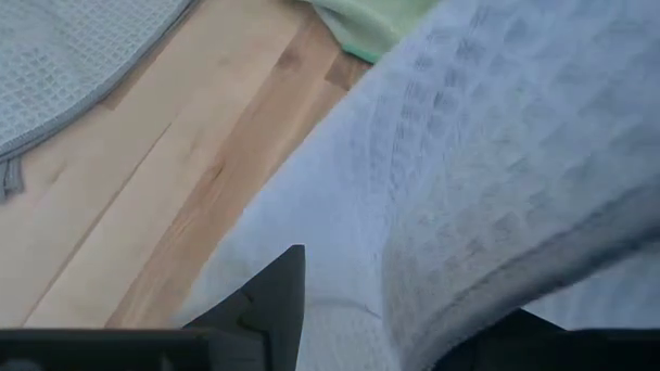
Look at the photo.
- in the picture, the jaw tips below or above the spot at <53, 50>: below
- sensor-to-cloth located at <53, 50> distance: 26 cm
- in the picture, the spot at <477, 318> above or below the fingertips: below
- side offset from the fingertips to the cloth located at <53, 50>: left: 21 cm
